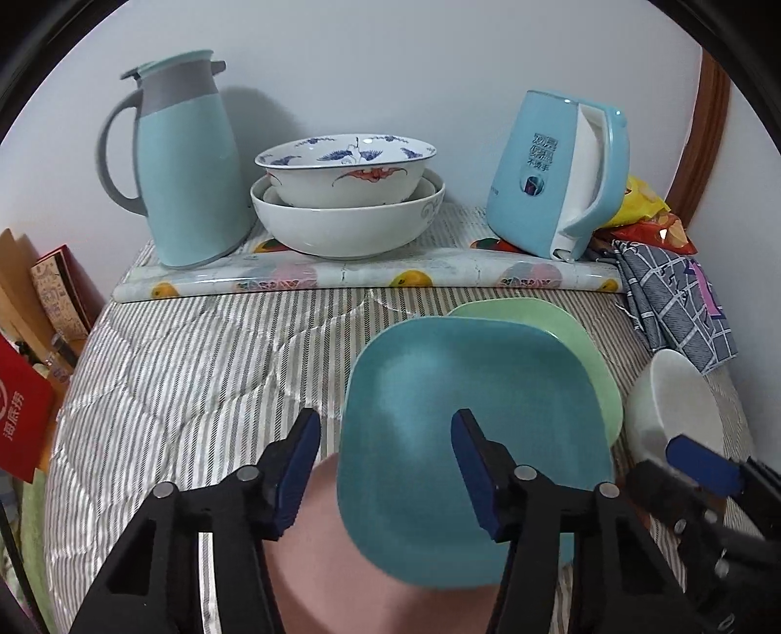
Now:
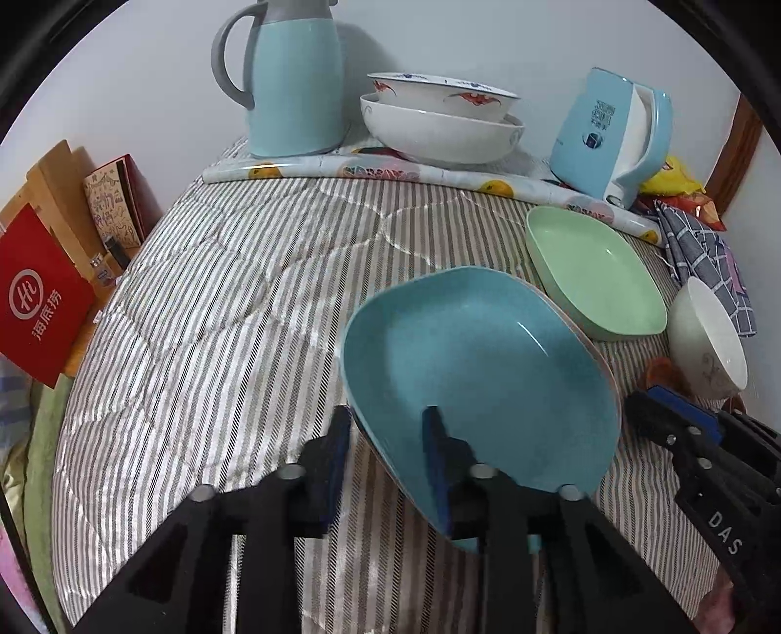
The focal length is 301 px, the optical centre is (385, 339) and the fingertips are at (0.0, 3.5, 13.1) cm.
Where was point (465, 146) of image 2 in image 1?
[364, 238]
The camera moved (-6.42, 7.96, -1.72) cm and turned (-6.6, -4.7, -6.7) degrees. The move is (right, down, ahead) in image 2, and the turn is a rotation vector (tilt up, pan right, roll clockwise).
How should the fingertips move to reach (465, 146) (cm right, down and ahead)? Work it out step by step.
In image 1: (364, 238)
Lens distortion: too large to triangulate
Depth by eye ≈ 24.0 cm
Right of the camera ≈ 7.7 cm
Down from the camera ≈ -18.7 cm
From the fingertips = (right, down, depth) − fingertips = (7.7, -18.7, 24.0) − (0.0, 3.5, 13.1) = (7.7, -22.2, 10.9) cm
Would closing now pinch that exact spot? no
